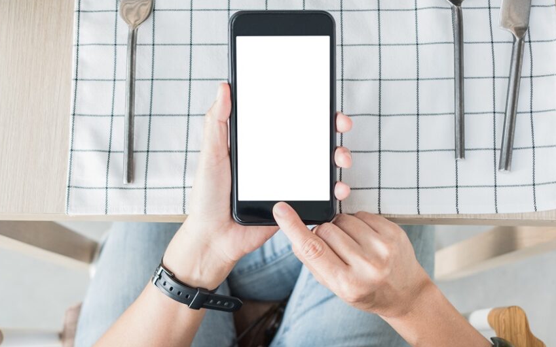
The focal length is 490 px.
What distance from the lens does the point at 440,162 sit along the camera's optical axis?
55cm

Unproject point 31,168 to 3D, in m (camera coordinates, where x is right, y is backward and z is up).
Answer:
(-0.28, -0.56, 0.01)

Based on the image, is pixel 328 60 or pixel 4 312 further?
pixel 4 312

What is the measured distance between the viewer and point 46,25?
1.90 ft

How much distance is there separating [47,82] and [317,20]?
1.04 ft

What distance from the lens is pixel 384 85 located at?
560mm

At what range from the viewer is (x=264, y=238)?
1.85 ft

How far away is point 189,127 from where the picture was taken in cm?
56

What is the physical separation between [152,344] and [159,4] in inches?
15.7

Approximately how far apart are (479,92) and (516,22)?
87 mm

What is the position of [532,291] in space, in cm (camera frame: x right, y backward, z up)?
(60, -116, -28)

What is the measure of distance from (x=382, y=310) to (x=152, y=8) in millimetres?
429

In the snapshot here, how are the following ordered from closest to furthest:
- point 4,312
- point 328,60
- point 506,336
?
point 328,60 → point 506,336 → point 4,312

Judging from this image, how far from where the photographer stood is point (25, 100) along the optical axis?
0.57 meters

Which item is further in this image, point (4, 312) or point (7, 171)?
point (4, 312)

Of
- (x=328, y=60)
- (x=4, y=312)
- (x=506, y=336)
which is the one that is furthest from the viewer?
(x=4, y=312)

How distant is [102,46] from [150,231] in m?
0.29

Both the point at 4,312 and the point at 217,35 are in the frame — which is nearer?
the point at 217,35

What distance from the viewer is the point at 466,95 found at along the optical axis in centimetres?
56

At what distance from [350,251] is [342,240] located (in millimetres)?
13

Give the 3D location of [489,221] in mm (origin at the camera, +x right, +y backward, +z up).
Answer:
(240, -554, -55)

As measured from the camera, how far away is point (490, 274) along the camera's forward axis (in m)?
1.17

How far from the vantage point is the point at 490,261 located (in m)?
0.89
